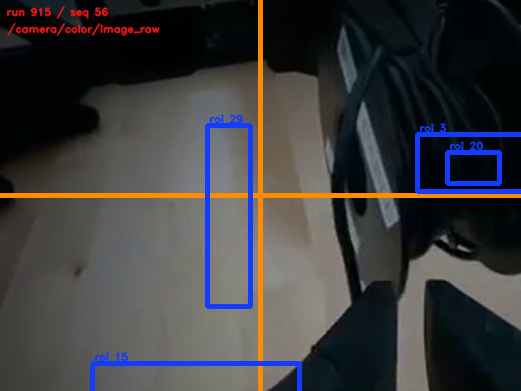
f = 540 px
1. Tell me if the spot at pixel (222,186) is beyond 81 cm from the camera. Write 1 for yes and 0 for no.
0
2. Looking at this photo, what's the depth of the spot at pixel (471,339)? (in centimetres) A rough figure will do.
7
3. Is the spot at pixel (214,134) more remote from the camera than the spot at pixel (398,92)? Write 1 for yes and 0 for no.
1
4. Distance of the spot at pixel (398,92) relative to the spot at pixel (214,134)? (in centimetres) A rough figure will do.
30
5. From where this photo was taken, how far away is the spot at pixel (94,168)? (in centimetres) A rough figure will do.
41
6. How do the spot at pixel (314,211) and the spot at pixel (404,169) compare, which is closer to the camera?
spot at pixel (404,169)
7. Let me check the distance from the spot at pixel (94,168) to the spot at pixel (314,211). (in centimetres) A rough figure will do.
17
